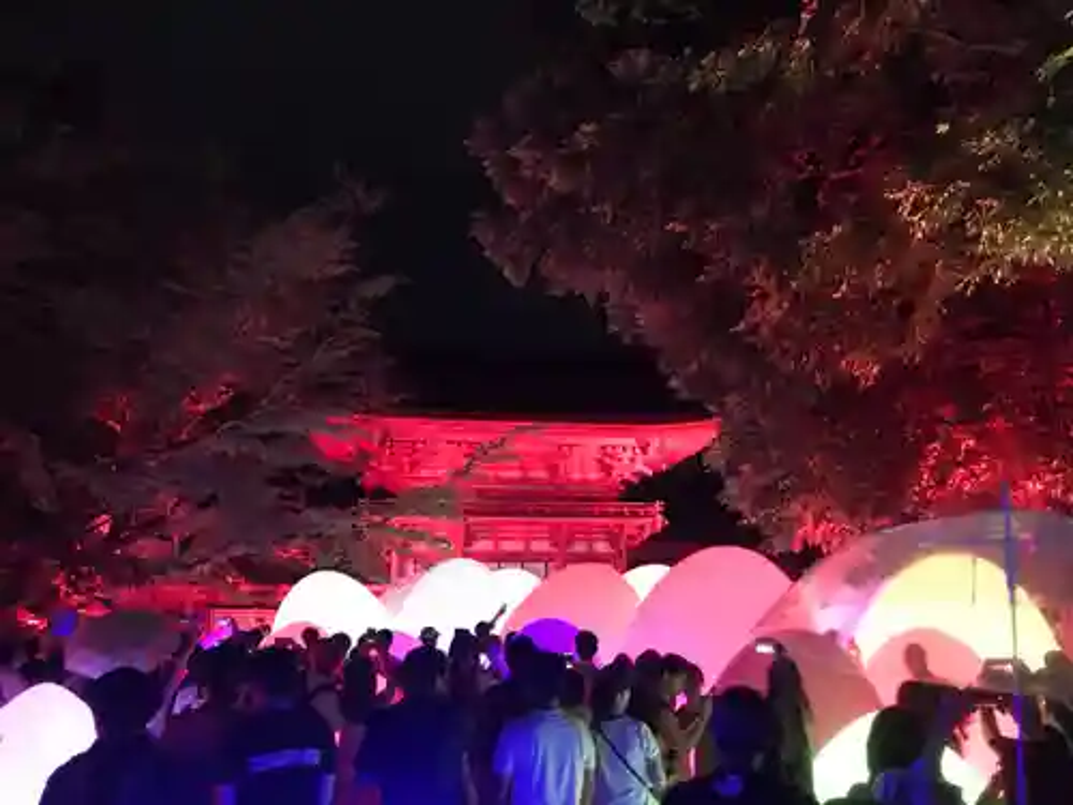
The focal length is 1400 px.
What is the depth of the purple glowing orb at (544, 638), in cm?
876.6
